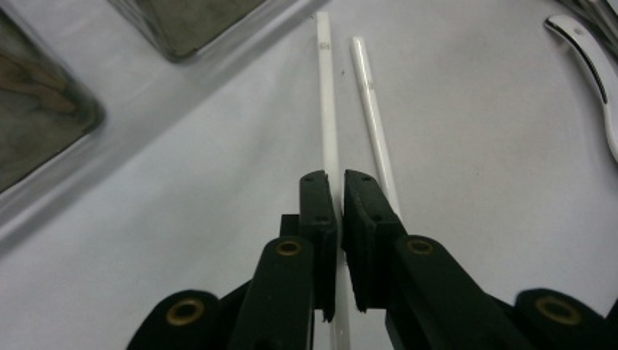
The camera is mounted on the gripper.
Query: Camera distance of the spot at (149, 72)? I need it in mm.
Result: 165
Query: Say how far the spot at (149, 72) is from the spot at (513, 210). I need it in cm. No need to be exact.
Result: 21
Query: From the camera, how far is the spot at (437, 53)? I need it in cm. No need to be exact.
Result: 19
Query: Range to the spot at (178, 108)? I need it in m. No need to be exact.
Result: 0.16
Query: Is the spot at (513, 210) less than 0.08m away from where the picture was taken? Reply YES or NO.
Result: NO
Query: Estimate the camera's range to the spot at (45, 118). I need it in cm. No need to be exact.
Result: 13
